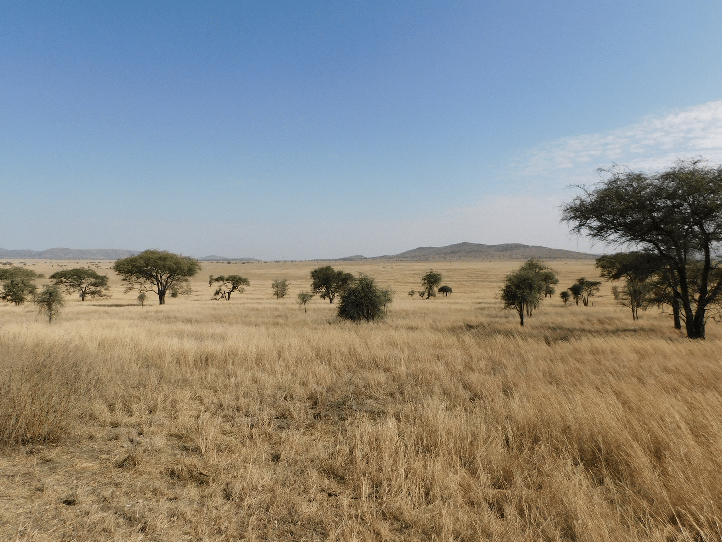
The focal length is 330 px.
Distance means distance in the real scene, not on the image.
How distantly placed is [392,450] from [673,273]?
19.8 meters

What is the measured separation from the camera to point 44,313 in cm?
2143

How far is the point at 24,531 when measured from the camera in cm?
261

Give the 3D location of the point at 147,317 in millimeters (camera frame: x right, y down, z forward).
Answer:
(-17454, 3838, 26166)

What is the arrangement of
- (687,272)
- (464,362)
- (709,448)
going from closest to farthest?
1. (709,448)
2. (464,362)
3. (687,272)

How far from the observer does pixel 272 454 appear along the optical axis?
14.2 feet

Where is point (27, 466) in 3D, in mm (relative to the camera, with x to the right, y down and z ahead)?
(-3833, 2246, 3620)

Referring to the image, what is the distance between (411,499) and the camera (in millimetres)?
3418

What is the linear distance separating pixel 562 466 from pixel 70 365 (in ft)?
28.1

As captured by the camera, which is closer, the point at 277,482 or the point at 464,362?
the point at 277,482

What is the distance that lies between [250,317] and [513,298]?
2150 cm

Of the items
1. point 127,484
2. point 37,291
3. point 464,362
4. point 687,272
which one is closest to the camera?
point 127,484

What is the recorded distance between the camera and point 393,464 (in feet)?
13.2

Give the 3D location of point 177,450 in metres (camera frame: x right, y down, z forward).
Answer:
(-2.46, 2.39, 4.30)

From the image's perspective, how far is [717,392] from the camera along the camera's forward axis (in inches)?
266

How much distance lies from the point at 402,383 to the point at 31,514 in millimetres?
6211

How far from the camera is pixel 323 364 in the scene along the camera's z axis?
8.56m

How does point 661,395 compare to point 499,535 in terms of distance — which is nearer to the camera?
point 499,535

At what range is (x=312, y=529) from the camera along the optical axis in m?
3.00

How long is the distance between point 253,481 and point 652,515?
157 inches

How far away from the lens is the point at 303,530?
296 cm

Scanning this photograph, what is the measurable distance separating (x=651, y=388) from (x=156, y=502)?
8507 mm

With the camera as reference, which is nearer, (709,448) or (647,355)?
(709,448)
